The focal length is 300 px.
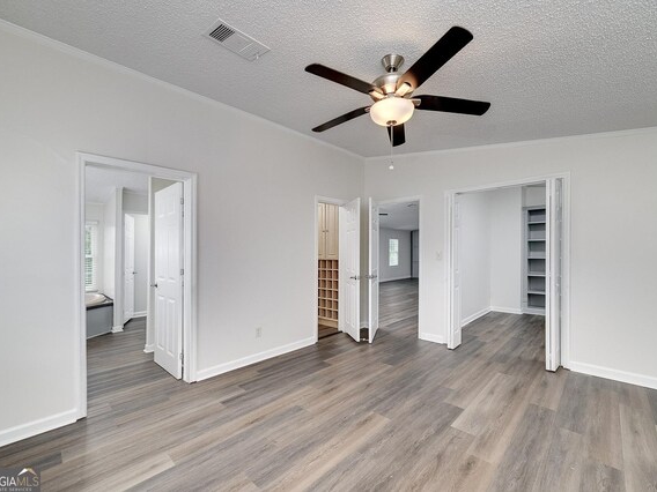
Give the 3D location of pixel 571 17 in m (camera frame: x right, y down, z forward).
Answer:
(1.47, -1.38, 1.77)

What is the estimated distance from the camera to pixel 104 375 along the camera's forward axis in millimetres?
3400

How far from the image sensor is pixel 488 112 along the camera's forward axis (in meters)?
3.06

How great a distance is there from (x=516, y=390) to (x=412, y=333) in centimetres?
202

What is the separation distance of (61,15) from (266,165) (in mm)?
2025

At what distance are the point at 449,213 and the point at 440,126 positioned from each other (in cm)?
131

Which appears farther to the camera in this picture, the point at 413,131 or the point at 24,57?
the point at 413,131

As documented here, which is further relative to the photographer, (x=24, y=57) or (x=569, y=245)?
(x=569, y=245)

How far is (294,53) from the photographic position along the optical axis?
2.28 m

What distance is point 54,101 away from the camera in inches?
93.4

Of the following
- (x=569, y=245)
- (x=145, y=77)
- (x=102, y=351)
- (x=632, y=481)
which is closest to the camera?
(x=632, y=481)

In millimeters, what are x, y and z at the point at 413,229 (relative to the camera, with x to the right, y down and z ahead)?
(3924, -771, 13706)

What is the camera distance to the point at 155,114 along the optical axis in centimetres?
286

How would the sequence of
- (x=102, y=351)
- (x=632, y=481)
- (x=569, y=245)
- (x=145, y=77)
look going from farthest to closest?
1. (x=102, y=351)
2. (x=569, y=245)
3. (x=145, y=77)
4. (x=632, y=481)

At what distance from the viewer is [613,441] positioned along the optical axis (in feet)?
7.19

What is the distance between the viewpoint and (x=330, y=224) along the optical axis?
5701 mm

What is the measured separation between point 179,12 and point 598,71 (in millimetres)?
3044

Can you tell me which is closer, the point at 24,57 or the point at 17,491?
the point at 17,491

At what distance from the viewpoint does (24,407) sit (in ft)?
7.43

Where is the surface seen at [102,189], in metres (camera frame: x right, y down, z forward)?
(-4.14, -1.03, 5.69)

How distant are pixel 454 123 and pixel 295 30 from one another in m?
2.12

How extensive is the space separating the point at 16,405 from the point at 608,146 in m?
5.98

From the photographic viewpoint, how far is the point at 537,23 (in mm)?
1838
